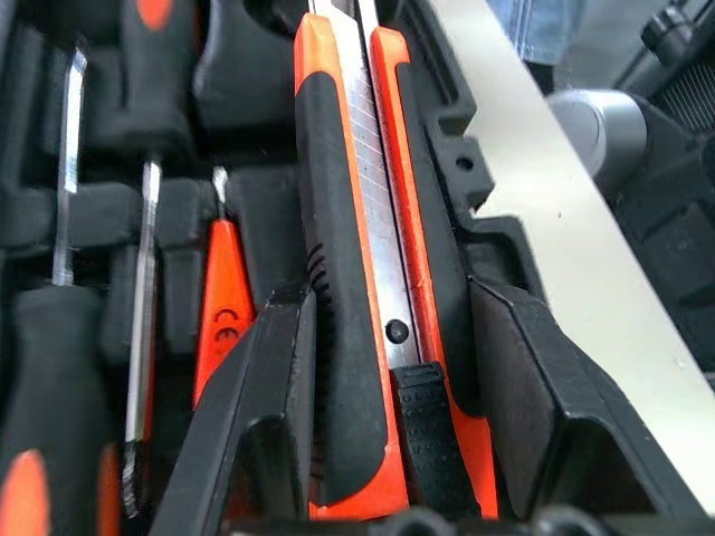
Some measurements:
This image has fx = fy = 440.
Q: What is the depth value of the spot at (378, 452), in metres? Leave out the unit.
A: 0.079
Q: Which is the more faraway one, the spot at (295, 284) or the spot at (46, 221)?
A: spot at (46, 221)
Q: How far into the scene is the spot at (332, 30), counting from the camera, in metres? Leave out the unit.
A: 0.114
